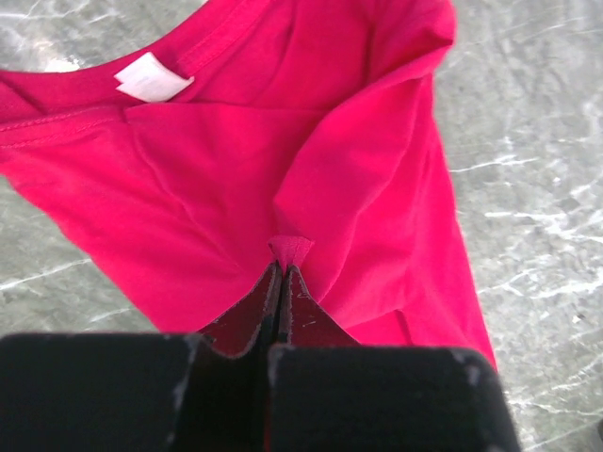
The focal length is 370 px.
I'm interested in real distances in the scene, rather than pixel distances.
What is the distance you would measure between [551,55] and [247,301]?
0.923ft

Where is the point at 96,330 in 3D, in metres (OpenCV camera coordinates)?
(-0.146, 0.073, 0.261)

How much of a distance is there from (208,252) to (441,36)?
195 mm

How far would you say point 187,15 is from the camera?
0.20 m

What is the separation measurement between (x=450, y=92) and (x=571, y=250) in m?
0.21

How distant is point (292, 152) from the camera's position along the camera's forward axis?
0.24m

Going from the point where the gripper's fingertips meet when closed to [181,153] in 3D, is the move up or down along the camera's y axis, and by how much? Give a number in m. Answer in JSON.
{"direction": "up", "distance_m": 0.061}

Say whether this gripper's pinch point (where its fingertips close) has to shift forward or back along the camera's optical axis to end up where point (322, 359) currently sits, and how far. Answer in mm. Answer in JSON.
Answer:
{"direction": "back", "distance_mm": 117}

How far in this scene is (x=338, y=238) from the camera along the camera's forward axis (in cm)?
22.8

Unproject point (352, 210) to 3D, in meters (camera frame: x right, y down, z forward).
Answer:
(0.033, -0.011, 0.231)

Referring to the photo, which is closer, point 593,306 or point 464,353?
point 464,353

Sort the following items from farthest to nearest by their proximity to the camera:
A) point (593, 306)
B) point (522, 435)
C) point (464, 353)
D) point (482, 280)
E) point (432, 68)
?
point (522, 435) → point (593, 306) → point (482, 280) → point (432, 68) → point (464, 353)

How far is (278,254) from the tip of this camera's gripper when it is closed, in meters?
0.008

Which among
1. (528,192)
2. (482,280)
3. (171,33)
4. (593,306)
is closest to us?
(171,33)

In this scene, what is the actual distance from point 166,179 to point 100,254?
0.221ft

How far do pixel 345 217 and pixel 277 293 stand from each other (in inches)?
4.99

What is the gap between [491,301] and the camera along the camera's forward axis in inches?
13.53

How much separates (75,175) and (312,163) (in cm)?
13.8

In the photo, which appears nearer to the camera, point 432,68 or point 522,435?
point 432,68

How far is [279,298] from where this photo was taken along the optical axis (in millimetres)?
108

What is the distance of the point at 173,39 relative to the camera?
0.20 metres

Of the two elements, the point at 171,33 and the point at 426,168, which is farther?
the point at 426,168

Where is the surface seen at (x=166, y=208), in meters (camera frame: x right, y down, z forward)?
(-0.081, -0.012, 0.224)

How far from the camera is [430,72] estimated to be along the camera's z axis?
0.744ft

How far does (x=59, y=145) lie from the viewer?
0.646ft

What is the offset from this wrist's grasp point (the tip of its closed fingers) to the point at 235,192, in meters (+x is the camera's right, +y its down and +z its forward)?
(-0.036, -0.041, 0.087)

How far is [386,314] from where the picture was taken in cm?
30.2
